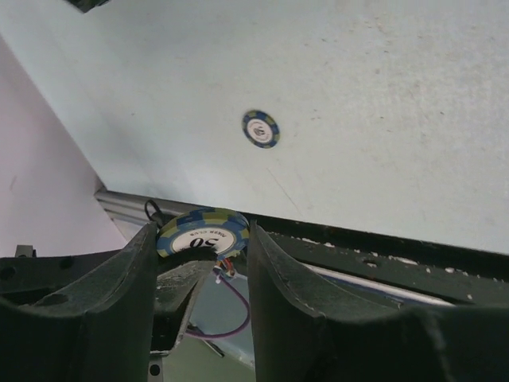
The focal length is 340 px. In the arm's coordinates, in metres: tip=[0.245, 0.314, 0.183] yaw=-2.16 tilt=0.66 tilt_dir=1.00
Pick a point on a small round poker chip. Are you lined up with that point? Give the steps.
Small round poker chip: at (259, 125)
Spot straight below the gripper: (203, 230)
Error right in the picture ~ -0.063 m (as if seen from straight overhead; perspective puts the point's pixel right of the landing spot)
Error up in the picture ~ -0.088 m (as if seen from straight overhead; perspective puts the point's pixel above the landing spot)
Picture right, in the arm's axes = (cos(yaw), sin(yaw)) = (cos(-2.16), sin(-2.16)) = (-0.556, -0.831)
Picture up, in the arm's axes = (-sin(yaw), cos(yaw)) = (0.831, -0.556)
Move = error right * picture right + error up * picture up = -0.063 * (-0.556, -0.831) + (-0.088) * (0.831, -0.556) = (-0.038, 0.101) m
New position = tip + move = (0.245, 0.314) + (-0.038, 0.101) = (0.207, 0.415) m
Distance to move = sqrt((-0.038)**2 + 0.101**2) = 0.108 m
Lined up (within 0.02 m)? 0.108 >= 0.02, so no
